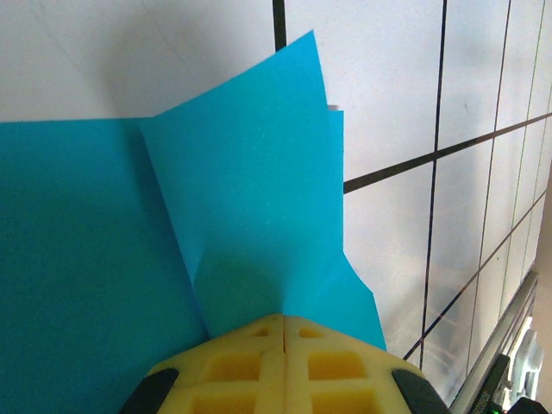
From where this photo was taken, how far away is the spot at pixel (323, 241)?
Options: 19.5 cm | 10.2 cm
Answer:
10.2 cm
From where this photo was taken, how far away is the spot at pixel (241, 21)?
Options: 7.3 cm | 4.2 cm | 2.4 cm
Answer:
7.3 cm
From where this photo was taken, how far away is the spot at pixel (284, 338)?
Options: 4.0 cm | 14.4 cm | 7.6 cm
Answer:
7.6 cm
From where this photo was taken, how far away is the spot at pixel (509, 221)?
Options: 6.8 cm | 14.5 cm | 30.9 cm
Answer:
30.9 cm
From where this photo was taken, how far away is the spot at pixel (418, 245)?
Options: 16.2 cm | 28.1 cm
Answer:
16.2 cm
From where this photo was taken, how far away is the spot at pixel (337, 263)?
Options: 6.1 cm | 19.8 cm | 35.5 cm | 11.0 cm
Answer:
11.0 cm
